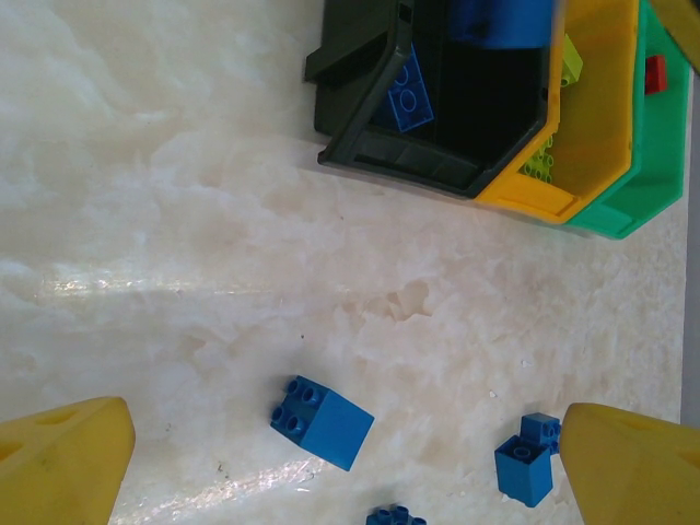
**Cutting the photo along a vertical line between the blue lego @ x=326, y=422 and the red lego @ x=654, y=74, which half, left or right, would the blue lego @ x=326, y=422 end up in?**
left

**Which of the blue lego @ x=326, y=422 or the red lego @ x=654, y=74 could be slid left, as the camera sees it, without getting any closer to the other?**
the blue lego

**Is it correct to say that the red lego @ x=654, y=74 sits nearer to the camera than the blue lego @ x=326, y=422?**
no

